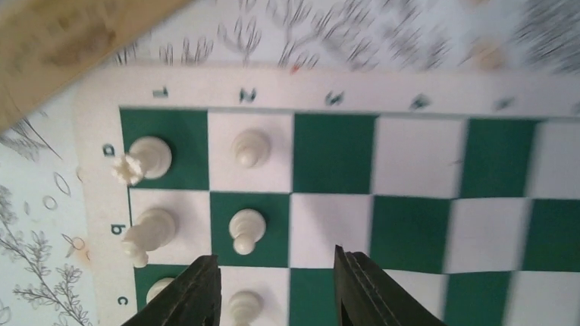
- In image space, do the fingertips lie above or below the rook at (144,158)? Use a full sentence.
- In the 2D image, the fingertips are below the rook at (144,158).
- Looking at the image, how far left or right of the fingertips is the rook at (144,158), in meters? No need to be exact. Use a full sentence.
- Seen from the wrist camera, the rook at (144,158) is offset from the fingertips by 0.05 m left.
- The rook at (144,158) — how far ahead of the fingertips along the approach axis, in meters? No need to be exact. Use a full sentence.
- Moving straight along its axis, the tool tip reaches the level of the rook at (144,158) after 0.04 m.
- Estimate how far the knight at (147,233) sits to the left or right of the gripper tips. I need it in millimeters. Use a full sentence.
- The lateral move that lines the hand up with the knight at (147,233) is 56 mm left.
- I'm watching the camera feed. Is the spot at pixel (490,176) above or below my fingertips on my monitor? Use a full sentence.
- In the 2D image, the spot at pixel (490,176) is above the fingertips.
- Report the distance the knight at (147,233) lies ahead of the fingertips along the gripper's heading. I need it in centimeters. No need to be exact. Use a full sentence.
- Only counting the approach direction, the knight at (147,233) is forward of the fingertip plane by 3 cm.
